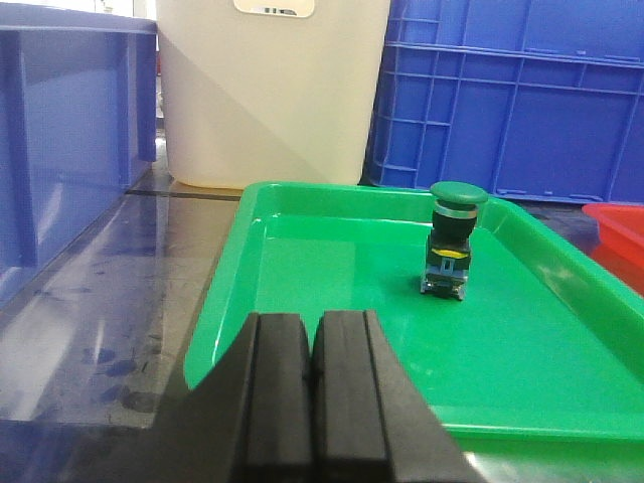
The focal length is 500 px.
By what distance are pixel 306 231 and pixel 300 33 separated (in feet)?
0.639

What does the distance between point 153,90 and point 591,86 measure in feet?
1.555

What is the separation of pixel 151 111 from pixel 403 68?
27.4 cm

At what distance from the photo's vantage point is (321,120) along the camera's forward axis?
518mm

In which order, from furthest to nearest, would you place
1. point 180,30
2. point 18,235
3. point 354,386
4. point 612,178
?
point 612,178 > point 180,30 > point 18,235 > point 354,386

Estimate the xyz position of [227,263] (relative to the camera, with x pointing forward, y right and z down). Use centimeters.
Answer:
(30.3, -4.9, 2.6)

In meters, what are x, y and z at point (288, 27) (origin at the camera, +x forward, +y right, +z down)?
(0.479, -0.019, -0.186)

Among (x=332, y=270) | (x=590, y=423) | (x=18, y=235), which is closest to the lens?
(x=590, y=423)

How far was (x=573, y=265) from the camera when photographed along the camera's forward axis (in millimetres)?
353

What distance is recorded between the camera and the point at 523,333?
31.0cm

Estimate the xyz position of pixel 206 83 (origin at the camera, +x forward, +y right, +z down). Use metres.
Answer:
(0.496, -0.101, -0.137)

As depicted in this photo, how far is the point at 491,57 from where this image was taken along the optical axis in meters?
0.529

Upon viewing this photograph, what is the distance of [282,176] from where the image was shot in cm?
54.0

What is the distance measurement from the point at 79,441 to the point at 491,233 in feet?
1.264

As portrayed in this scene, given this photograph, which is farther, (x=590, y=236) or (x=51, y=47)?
(x=590, y=236)

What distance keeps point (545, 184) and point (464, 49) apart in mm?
188

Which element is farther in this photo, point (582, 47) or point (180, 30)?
point (582, 47)

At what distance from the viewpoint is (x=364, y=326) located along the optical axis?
9.9 cm

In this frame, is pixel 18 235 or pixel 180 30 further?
pixel 180 30

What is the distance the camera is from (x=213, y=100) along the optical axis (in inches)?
19.79

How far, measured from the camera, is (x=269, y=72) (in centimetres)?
49.5

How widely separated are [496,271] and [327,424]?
0.354m

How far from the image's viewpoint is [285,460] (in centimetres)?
6.7
